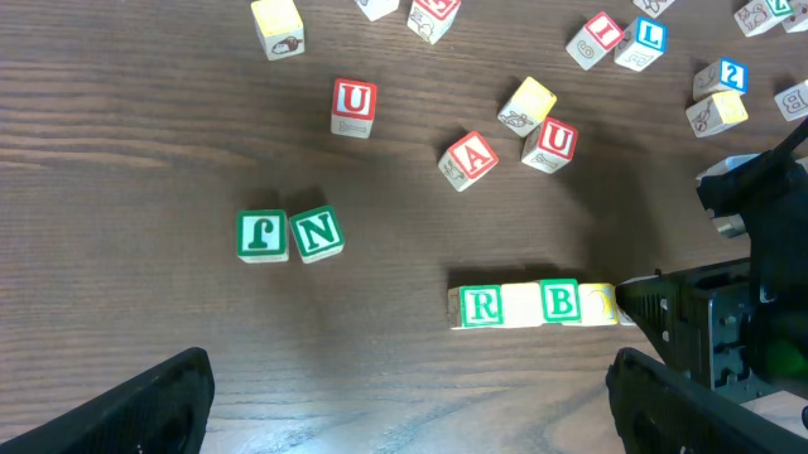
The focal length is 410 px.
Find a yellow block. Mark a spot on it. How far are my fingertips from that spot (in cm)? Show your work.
Where the fingertips would meet: at (403, 372), depth ≈ 9.5 cm
Yellow block: at (534, 98), depth ≈ 32.2 cm
Forward = object depth − fingertip depth = 32.2 − 9.5 = 22.7 cm
Right of the fingertips ≈ 10.1 cm
Down from the fingertips ≈ -13.5 cm
Distance = √(forward² + right² + down²) = √(22.7² + 10.1² + (-13.5)²) = 28.3 cm
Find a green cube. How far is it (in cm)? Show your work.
Position in the image: (261, 233)
Edge pixels: (236, 237), (286, 235)
Apparent span = √((286 − 236)² + (237 − 235)²) = 50 px
True span ≈ 3.1 cm
Distance = focal length × true span / apparent span = 410 × 3.1 / 50 = 25.4 cm
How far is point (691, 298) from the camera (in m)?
0.216
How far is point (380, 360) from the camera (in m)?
0.288
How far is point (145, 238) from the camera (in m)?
0.276
